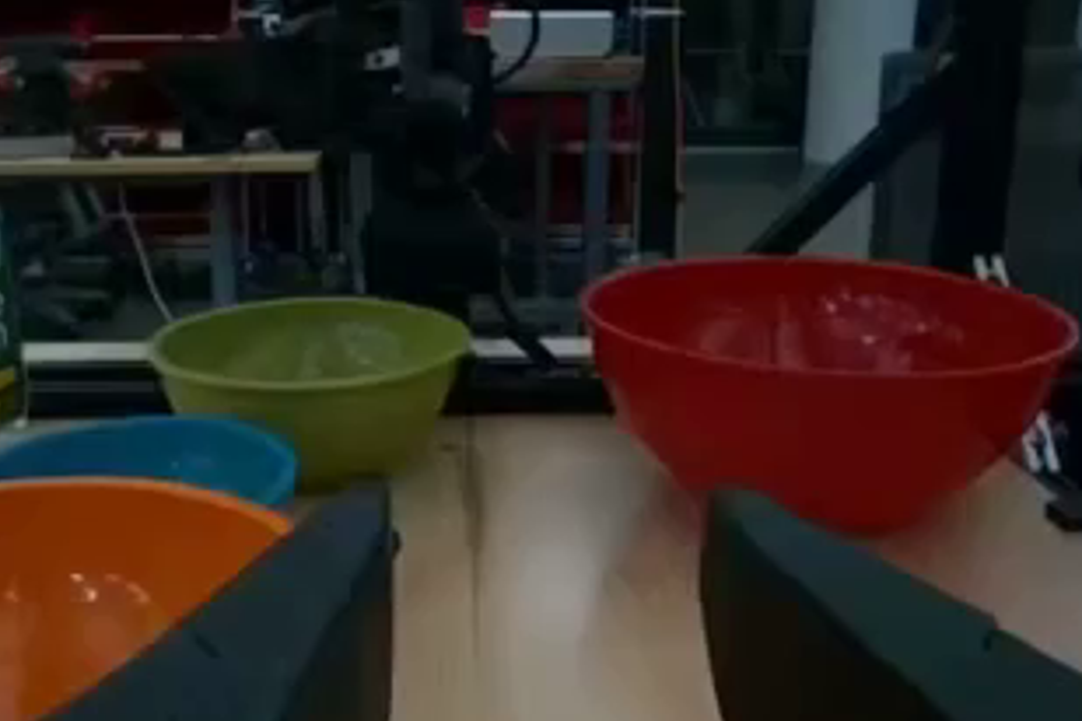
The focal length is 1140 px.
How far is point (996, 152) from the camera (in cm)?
72.5
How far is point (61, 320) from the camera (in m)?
3.50
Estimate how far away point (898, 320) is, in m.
0.67
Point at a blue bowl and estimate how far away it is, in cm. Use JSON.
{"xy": [201, 453], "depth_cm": 58.7}
